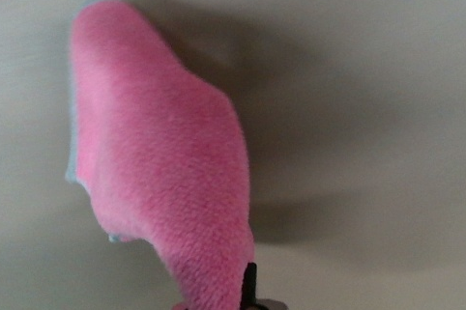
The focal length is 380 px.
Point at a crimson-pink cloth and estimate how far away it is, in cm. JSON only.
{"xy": [160, 154], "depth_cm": 11.0}
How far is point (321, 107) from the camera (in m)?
0.163
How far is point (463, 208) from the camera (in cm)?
17.6
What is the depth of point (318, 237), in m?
0.194
